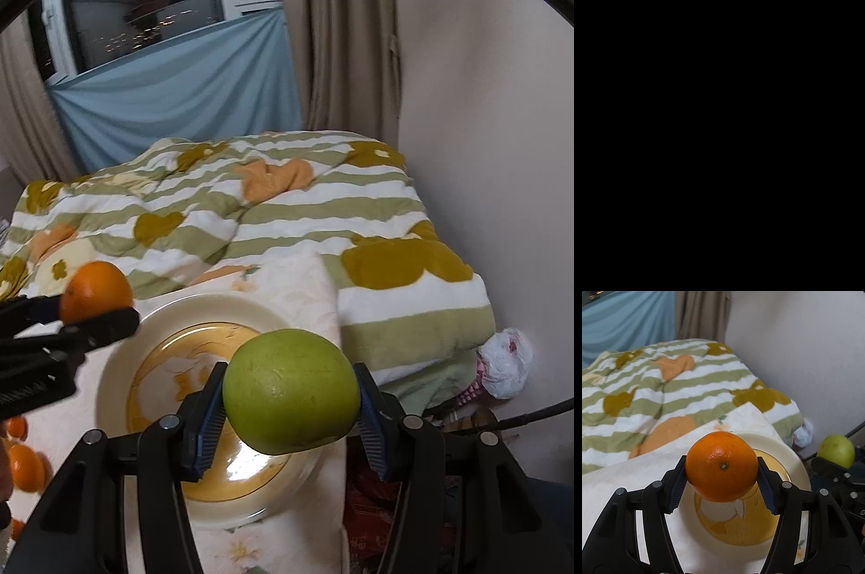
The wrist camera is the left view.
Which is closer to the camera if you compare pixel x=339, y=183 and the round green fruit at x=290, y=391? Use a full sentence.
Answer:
Looking at pixel x=339, y=183 and the round green fruit at x=290, y=391, what sits nearer the lens is the round green fruit at x=290, y=391.
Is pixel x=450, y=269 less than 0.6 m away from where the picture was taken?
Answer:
yep
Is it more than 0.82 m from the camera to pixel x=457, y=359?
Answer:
nope
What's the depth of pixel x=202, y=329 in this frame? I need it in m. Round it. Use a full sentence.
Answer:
Pixel x=202, y=329 has a depth from the camera of 0.25 m.
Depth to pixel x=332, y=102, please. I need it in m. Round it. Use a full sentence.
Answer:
The estimated depth of pixel x=332, y=102 from the camera is 0.99 m.
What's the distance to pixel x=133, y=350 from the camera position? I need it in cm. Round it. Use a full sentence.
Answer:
Measured from the camera, pixel x=133, y=350 is 22 cm away.
